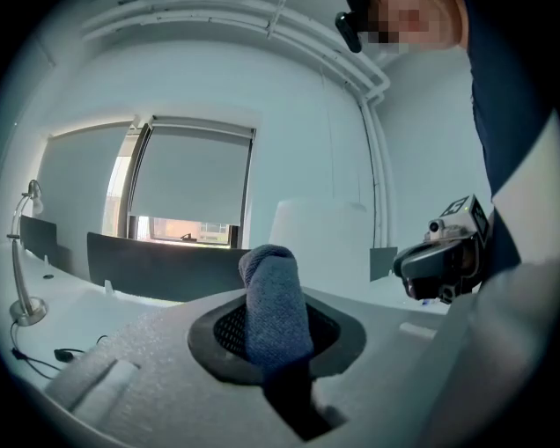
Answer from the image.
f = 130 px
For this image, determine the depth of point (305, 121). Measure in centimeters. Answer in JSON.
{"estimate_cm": 74.9}

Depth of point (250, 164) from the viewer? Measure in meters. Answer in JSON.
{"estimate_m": 0.773}

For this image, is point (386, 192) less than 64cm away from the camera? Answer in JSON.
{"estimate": false}

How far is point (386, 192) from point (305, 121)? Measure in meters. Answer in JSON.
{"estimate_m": 0.879}

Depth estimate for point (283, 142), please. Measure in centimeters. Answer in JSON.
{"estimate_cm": 68.6}

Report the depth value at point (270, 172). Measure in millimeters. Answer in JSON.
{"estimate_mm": 657}

